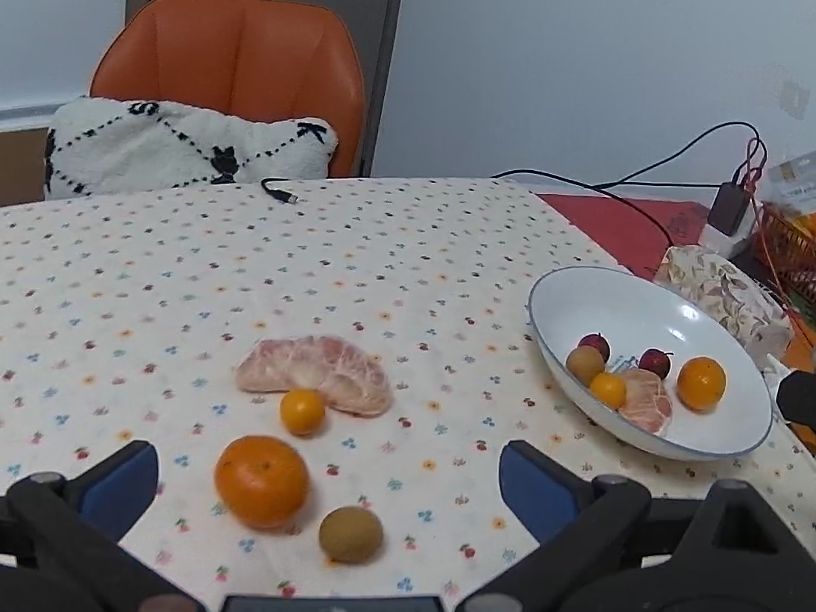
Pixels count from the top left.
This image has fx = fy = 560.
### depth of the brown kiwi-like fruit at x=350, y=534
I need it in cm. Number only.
22.5

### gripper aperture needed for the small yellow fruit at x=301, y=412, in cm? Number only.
2.5

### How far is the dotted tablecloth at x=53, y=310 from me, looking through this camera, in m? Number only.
0.347

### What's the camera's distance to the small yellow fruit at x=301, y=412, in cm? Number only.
28.4

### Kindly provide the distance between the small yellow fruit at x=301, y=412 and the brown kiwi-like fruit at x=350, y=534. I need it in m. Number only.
0.077

